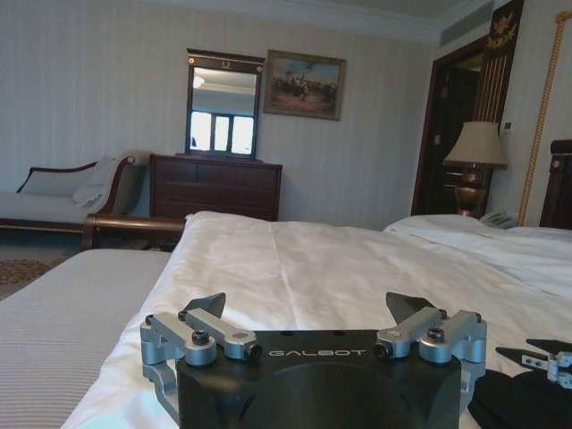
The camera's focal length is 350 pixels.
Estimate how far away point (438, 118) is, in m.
3.67
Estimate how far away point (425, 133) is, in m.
3.73
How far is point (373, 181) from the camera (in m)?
3.83
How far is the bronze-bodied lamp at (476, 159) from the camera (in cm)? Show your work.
Actual span ≈ 56.5 cm
Edge pixels: (457, 196), (496, 124)
Span in the image = √((496 - 457)² + (196 - 124)²) = 82 px
Distance = focal length · actual span / span in the image = 350 · 56.5 / 82 = 241.2 cm
